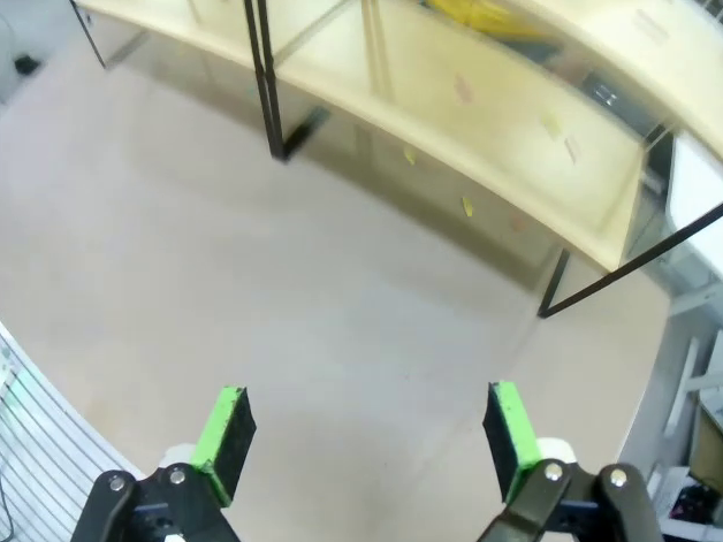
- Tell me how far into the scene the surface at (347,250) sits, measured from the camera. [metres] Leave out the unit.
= 0.509
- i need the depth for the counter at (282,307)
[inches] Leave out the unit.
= 19.0
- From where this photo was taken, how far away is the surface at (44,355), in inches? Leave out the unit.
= 17.1
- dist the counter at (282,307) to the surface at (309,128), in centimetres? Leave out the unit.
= 25.7
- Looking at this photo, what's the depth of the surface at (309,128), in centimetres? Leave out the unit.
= 55.9
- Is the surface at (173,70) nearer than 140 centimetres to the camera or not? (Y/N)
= Y.
